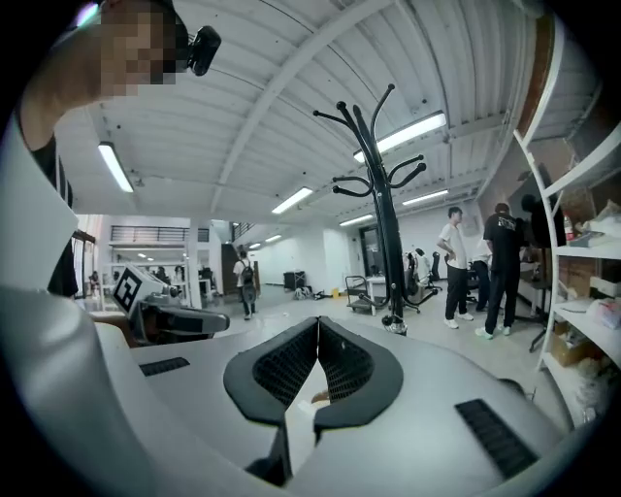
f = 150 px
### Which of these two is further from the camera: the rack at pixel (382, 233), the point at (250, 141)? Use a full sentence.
Checking the rack at pixel (382, 233) against the point at (250, 141), the farther from the camera turns out to be the point at (250, 141).

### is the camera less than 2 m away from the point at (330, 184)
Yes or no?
No.

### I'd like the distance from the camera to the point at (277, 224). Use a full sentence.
The distance between the lens and the point at (277, 224) is 4.44 m.

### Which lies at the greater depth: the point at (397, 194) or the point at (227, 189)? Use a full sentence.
Comparing the point at (397, 194) with the point at (227, 189), the object at greater depth is the point at (397, 194).

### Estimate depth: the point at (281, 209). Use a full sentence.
The estimated depth of the point at (281, 209) from the camera is 3.09 m.

